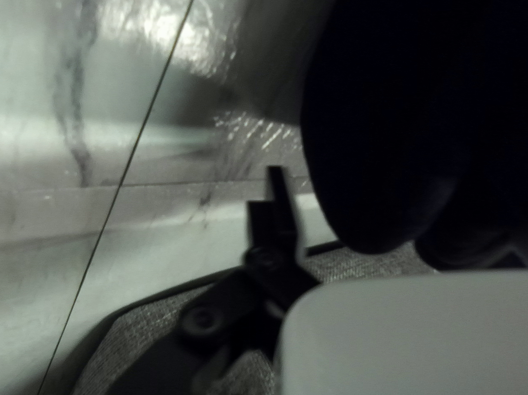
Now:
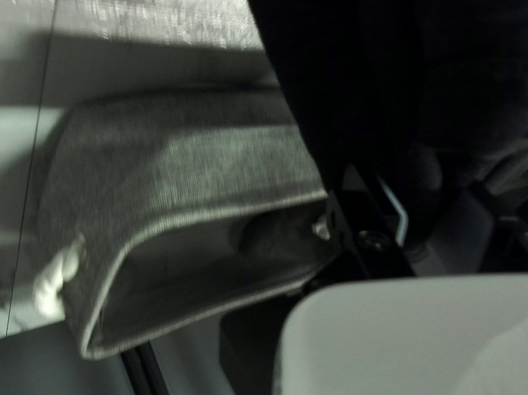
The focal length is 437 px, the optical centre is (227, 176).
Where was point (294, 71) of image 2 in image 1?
moved
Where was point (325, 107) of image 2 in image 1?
moved
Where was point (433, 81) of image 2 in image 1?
moved
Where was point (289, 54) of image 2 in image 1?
moved
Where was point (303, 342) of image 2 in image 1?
on the gripper
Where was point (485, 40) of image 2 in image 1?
moved
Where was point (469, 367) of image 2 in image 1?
on the gripper
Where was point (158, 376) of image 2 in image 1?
out of view
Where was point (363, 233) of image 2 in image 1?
on the gripper
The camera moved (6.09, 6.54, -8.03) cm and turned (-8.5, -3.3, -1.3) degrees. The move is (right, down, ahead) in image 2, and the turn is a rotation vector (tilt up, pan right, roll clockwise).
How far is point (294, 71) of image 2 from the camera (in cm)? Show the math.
In image 1: it moved, so can't triangulate
Estimated depth: about 14.5 cm
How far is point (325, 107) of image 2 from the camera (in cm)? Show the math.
In image 1: it moved, so can't triangulate
Estimated depth: about 14.5 cm
